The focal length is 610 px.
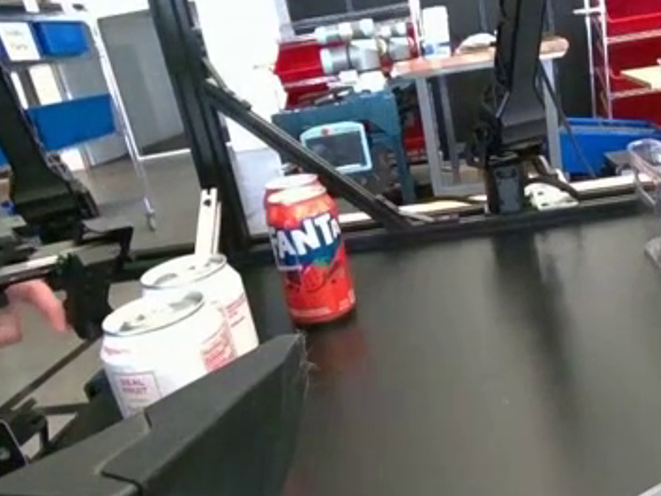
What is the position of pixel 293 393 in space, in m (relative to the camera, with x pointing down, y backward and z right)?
(0.023, -0.100, -0.006)

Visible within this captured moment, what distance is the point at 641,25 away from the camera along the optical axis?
10.098ft

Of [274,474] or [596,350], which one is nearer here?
[274,474]

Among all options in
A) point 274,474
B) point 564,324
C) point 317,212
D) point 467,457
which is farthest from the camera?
point 317,212

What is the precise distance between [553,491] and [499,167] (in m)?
0.472

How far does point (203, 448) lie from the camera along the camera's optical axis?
72mm

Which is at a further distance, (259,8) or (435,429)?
(259,8)

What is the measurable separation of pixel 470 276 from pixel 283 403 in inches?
21.46

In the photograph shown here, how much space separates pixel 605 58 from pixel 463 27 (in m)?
0.808

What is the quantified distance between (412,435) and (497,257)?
316 mm

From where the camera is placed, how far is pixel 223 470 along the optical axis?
78 mm

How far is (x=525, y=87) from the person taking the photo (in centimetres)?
64.9

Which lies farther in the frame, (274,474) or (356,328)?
(356,328)

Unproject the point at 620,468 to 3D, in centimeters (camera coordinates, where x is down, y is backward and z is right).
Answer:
(12.3, -31.2, 16.0)

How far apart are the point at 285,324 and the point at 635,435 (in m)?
0.353

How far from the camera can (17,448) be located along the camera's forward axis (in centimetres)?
45.8

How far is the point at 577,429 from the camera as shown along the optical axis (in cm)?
35.1

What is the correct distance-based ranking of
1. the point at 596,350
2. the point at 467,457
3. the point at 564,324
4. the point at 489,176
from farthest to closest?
the point at 489,176, the point at 564,324, the point at 596,350, the point at 467,457

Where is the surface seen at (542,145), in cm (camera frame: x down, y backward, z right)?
(-12.3, -69.4, 25.2)

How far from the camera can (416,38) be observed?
9.984 ft

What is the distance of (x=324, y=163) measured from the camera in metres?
0.762

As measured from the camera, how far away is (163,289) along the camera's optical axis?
1.297 feet

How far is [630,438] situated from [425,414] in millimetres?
133
